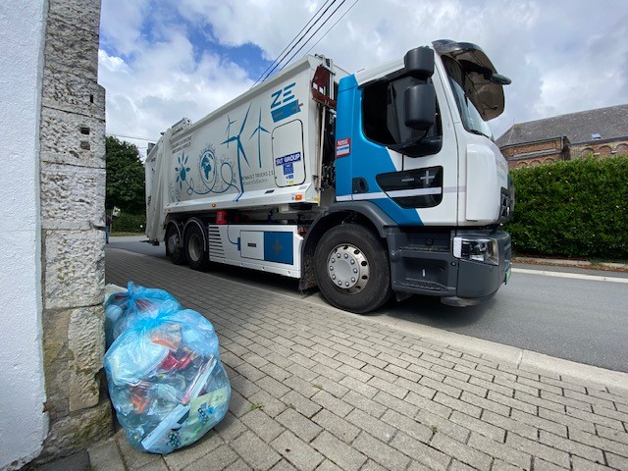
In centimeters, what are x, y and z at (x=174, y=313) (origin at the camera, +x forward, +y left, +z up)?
(183, 83, -46)

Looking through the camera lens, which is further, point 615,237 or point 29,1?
point 615,237

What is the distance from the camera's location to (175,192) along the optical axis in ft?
24.7

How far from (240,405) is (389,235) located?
2149mm

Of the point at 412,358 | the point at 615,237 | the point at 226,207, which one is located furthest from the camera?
the point at 615,237

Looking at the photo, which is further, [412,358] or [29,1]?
[412,358]

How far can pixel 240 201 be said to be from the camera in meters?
5.25

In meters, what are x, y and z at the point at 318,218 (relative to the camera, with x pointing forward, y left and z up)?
(4.00, -0.06, 0.22)

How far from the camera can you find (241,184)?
17.5 ft

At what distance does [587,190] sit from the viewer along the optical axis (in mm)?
8000

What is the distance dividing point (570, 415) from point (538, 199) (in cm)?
860

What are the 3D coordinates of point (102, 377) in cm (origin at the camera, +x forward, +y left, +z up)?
(177, 121, -81)

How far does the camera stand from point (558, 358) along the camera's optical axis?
8.94 ft

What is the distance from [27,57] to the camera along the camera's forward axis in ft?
4.48

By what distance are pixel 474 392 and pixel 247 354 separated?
1.72 m

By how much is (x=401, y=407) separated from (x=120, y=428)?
1632 mm

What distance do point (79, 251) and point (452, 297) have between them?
300cm

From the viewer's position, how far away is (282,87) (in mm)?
4434

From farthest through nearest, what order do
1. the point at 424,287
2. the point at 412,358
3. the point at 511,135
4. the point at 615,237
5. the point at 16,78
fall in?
the point at 511,135
the point at 615,237
the point at 424,287
the point at 412,358
the point at 16,78

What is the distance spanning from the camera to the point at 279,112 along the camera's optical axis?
446cm

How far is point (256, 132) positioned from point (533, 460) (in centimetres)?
480

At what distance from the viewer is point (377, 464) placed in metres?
1.49

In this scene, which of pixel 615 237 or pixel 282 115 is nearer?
pixel 282 115
